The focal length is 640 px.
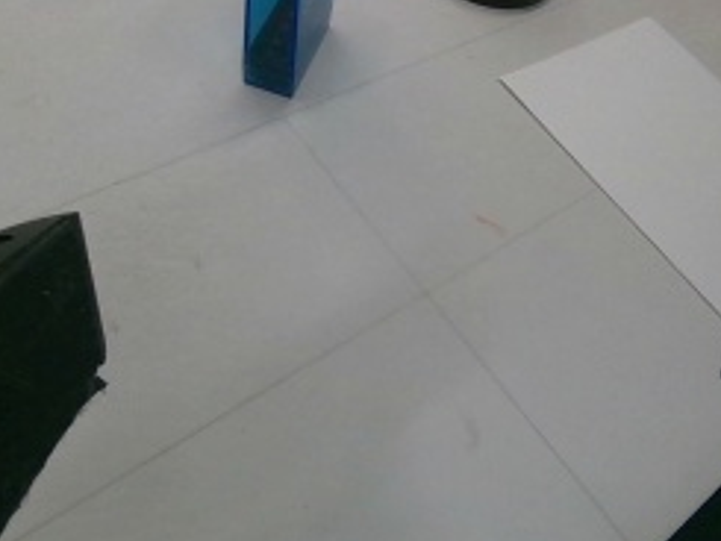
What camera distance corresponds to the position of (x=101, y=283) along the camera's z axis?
0.198m

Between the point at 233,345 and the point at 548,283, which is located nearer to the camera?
the point at 233,345

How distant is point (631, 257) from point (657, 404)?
59 mm

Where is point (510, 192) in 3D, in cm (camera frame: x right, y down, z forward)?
(5.8, -3.0, 24.7)

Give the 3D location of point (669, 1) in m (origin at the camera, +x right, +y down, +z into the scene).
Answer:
(0.161, -0.140, 0.333)

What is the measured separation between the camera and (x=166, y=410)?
0.594 feet

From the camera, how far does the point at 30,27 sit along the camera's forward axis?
25.0 centimetres

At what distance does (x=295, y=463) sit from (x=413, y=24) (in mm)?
202

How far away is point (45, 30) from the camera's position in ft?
0.822

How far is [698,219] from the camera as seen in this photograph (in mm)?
257

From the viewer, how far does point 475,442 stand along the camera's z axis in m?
0.192

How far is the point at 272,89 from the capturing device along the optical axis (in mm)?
253

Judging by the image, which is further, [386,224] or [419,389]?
[386,224]

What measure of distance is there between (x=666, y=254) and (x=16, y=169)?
0.237 metres

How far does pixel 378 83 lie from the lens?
0.266m

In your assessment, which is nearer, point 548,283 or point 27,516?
point 27,516

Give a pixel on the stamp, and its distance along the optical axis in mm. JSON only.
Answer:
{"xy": [289, 16], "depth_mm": 226}

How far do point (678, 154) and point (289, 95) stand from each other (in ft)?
0.548
